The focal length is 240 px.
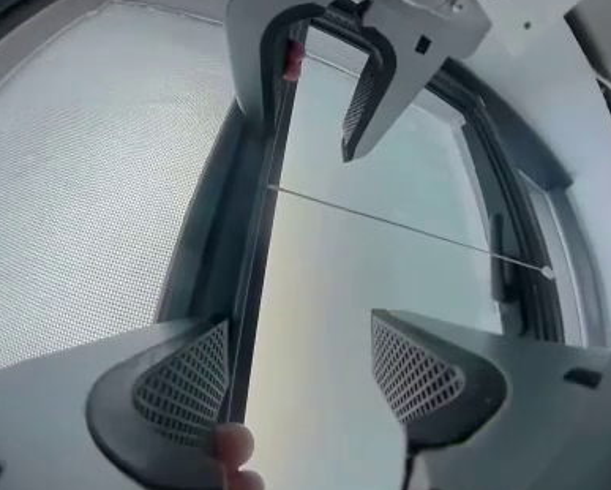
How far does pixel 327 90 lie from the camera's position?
30.6 centimetres

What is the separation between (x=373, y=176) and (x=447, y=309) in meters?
0.183

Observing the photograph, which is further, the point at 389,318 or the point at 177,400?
the point at 389,318

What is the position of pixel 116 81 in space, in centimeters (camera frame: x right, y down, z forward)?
(-21.1, -17.2, 17.9)

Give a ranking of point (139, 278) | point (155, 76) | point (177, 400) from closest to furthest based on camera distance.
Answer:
point (177, 400) → point (139, 278) → point (155, 76)

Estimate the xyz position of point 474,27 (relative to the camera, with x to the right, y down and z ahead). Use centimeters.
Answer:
(8.1, -9.7, 6.9)

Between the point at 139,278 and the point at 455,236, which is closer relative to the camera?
the point at 139,278

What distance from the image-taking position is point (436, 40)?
80 millimetres

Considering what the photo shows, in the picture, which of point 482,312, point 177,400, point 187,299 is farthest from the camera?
point 482,312

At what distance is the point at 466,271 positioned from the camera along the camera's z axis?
296 mm

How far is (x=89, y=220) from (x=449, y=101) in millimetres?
590

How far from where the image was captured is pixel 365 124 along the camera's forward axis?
130 mm

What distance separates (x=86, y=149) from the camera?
0.153 m

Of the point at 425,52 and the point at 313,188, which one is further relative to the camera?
the point at 313,188

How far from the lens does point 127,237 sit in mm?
155

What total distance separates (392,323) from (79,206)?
232 mm

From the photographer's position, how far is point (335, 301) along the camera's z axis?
8.31 inches

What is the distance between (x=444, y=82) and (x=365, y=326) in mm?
458

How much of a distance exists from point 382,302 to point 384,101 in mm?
179

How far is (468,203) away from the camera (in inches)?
13.96

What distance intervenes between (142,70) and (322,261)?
296mm

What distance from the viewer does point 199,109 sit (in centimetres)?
21.2

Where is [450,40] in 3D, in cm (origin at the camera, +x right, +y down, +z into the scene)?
(7.1, -9.4, 7.8)
